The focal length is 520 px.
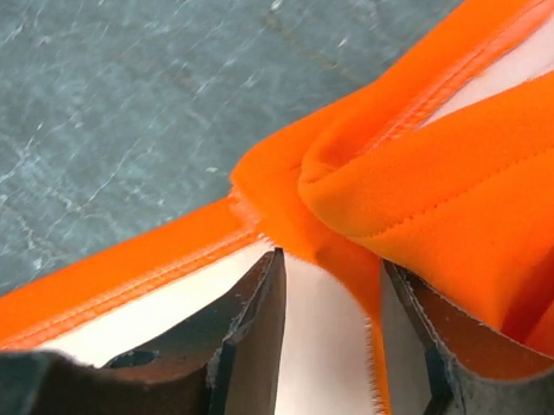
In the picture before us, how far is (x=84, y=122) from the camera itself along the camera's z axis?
21.1 centimetres

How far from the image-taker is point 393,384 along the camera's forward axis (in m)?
0.115

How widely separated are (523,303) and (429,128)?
0.057 m

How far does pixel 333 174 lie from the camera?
148 mm

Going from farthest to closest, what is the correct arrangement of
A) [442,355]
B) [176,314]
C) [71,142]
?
[71,142], [176,314], [442,355]

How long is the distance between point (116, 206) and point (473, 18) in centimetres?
14.2

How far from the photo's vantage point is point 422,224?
14.0cm

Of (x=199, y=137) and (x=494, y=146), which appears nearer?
(x=494, y=146)

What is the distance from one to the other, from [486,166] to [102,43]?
6.31 inches

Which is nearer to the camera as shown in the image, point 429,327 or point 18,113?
point 429,327

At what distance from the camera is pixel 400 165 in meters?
0.143

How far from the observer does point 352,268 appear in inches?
6.63

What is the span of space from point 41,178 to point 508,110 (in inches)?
6.70

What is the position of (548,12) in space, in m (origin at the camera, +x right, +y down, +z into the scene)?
(0.086, -0.062, 0.153)

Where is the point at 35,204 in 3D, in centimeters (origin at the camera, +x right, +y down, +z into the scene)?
(-9.0, -0.1, 20.6)

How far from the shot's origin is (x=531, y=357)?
0.236ft

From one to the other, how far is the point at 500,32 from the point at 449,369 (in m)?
0.124

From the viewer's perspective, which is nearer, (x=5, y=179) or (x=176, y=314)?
(x=176, y=314)

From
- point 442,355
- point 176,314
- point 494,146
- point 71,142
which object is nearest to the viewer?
point 442,355

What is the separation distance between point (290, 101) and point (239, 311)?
0.388 ft

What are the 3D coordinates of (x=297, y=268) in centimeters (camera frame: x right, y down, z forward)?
(0.8, 2.2, 18.3)

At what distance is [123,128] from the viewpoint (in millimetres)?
208

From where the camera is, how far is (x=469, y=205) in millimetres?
140
